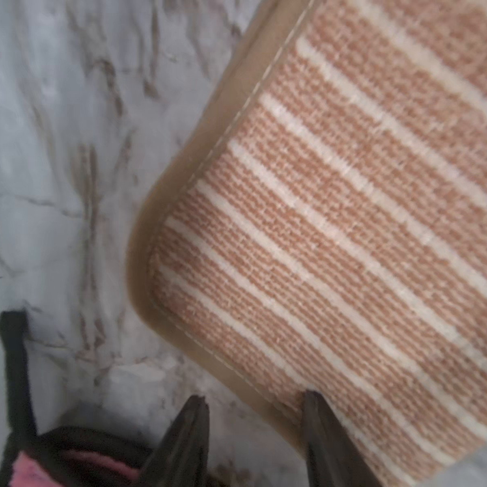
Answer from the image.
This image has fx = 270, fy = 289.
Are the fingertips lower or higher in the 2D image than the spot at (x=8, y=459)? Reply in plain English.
In the 2D image, the fingertips appear higher than the spot at (x=8, y=459).
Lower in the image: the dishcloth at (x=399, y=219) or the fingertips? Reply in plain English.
In the image, the fingertips appear lower than the dishcloth at (x=399, y=219).
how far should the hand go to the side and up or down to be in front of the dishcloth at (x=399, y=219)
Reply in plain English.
3.8 cm right and 6.1 cm up should do it.
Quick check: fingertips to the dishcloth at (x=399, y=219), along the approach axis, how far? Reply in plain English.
0.7 cm from the fingertips.
